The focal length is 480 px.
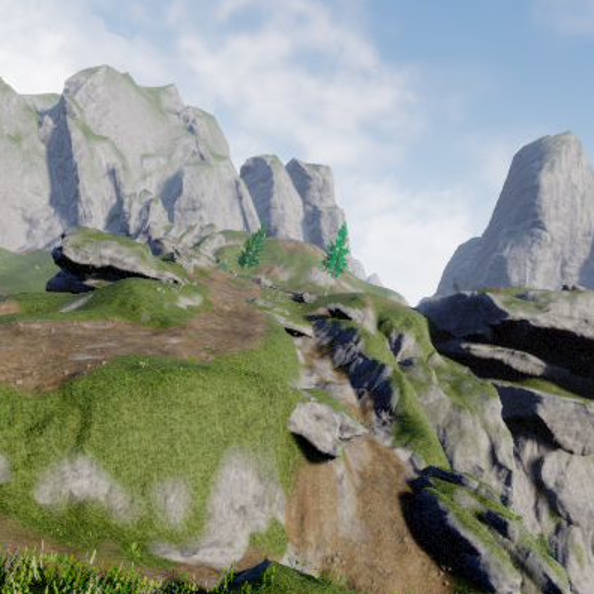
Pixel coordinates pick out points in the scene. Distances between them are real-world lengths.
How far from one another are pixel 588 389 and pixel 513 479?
2209cm

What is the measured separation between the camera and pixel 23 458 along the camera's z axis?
17.5m

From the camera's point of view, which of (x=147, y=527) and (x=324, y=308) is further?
(x=324, y=308)

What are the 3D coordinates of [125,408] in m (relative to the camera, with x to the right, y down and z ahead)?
(-7.79, 5.10, 20.58)

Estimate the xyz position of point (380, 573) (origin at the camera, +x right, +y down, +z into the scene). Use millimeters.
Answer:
(4006, 13723, 23516)

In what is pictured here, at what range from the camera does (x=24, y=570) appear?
7993 millimetres

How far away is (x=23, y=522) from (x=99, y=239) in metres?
38.9

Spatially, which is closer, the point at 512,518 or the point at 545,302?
the point at 512,518

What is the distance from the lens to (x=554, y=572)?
24.4 meters

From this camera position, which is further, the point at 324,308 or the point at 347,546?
the point at 324,308

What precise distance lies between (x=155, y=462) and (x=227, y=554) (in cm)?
490

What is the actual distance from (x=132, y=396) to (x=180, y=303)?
20668mm

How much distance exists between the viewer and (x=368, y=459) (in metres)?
31.4

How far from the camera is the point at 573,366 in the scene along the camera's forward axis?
6111 centimetres

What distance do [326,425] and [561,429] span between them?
4062cm

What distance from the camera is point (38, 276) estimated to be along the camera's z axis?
75267mm

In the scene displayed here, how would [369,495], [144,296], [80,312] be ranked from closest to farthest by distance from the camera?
[369,495] → [80,312] → [144,296]

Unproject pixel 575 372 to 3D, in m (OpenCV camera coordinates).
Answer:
(32.69, 9.40, 61.55)

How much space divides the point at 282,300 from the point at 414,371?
18.4 metres

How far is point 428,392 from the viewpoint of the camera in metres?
49.9

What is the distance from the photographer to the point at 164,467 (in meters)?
20.1

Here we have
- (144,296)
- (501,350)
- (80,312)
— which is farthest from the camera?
(501,350)

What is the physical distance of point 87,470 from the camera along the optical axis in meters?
18.3
